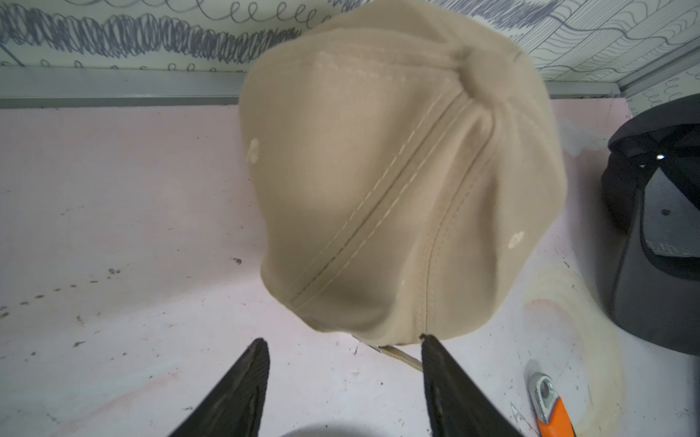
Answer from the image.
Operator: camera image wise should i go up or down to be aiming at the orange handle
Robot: down
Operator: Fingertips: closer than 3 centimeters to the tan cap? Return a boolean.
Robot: false
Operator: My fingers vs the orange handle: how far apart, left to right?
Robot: right by 17 centimeters
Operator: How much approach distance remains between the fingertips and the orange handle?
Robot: 4 centimeters
